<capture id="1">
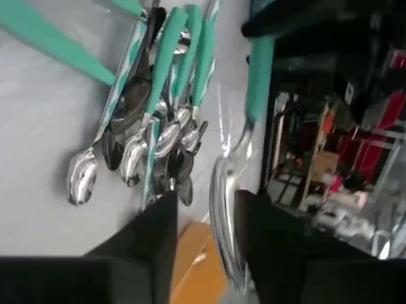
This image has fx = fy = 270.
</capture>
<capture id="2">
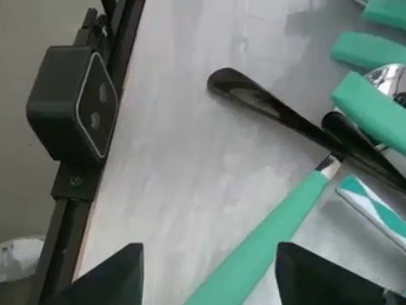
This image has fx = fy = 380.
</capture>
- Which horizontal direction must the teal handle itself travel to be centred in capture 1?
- Right.
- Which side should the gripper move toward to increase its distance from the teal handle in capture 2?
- Left.
